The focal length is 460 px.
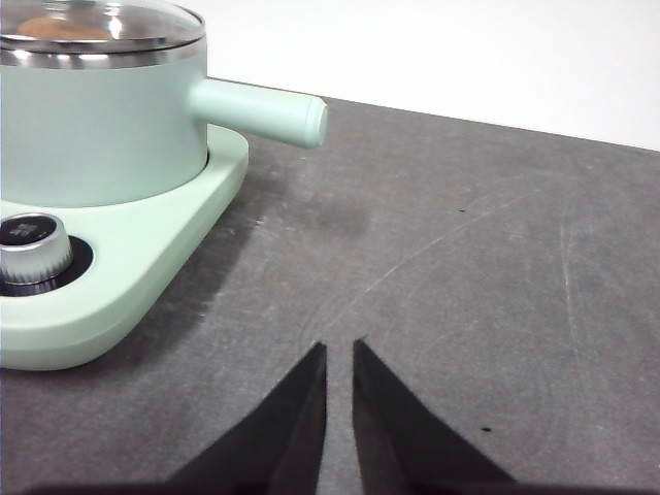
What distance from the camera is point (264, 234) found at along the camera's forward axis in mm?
377

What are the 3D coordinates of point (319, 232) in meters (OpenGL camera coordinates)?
(-0.016, 0.011, -0.390)

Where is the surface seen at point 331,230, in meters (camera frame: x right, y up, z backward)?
(-0.006, 0.013, -0.396)

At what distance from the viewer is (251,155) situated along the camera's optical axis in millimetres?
498

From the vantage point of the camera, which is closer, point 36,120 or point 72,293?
point 72,293

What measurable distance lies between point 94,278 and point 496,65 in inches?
23.81

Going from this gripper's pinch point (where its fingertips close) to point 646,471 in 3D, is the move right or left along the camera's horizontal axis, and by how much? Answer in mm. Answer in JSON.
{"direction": "right", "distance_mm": 158}

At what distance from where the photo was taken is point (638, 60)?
616 mm

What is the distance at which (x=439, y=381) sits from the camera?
273 millimetres

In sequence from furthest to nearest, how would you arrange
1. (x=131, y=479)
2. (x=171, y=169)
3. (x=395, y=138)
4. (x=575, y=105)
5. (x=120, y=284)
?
(x=575, y=105) > (x=395, y=138) > (x=171, y=169) > (x=120, y=284) > (x=131, y=479)

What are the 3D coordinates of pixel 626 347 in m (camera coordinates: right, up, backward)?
(0.196, -0.069, -0.318)

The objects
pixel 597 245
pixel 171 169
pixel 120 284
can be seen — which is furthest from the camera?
pixel 597 245

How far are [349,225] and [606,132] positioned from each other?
1.580 ft

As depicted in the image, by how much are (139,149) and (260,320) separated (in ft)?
0.413

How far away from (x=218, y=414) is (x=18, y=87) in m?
0.193

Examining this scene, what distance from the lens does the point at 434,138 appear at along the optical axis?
615 mm

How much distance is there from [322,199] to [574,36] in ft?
1.442

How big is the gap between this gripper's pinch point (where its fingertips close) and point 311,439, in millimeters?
31

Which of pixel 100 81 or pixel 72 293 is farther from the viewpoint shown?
pixel 100 81

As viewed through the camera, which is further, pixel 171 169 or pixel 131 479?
pixel 171 169

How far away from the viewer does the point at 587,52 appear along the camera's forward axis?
24.53 inches

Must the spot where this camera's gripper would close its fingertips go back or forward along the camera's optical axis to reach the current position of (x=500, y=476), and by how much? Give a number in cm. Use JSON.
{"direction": "back", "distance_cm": 5.6}

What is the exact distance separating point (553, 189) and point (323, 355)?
1.588 ft

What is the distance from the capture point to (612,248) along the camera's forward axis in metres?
0.428

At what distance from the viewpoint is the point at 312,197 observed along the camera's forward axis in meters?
0.439

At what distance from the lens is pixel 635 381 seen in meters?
0.293

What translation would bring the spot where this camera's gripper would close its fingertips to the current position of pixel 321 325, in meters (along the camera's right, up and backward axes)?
(-0.012, -0.021, -0.176)
